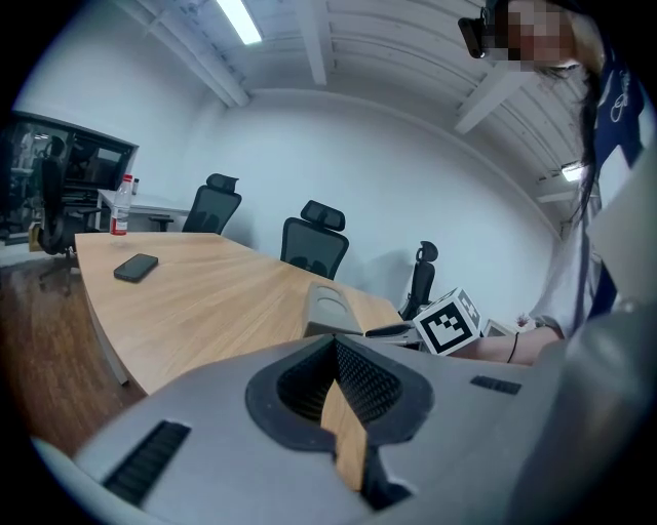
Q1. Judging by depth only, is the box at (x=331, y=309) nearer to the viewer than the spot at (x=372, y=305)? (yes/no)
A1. yes

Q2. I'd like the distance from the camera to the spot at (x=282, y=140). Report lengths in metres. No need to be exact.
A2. roughly 1.50 m

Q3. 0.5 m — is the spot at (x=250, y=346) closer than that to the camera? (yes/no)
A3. yes

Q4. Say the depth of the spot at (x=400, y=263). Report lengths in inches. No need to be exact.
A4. roughly 62 in

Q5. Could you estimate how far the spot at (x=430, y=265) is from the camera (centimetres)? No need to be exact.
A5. roughly 108 cm

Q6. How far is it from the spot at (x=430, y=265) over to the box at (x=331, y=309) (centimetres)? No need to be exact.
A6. roughly 106 cm

